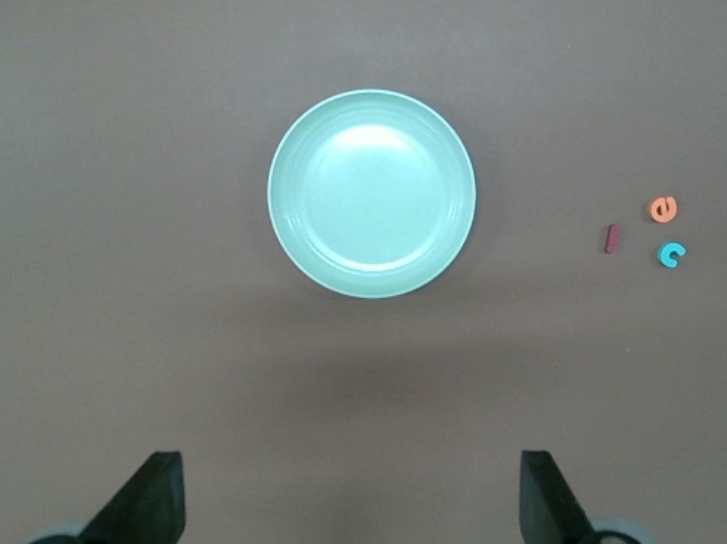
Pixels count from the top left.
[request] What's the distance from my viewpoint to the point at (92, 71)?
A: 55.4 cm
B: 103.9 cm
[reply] A
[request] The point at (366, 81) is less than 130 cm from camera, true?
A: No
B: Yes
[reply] B
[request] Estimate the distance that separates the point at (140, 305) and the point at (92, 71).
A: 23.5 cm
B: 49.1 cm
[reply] A
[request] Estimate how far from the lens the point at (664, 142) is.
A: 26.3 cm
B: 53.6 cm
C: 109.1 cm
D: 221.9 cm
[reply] B
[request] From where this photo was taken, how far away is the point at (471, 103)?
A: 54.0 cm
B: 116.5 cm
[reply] A
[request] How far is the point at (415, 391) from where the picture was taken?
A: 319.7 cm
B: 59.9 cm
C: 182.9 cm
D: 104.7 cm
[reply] B
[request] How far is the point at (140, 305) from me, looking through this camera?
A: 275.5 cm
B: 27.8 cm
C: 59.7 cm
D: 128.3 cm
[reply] C
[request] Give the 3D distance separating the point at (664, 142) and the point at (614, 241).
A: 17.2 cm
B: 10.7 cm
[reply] B
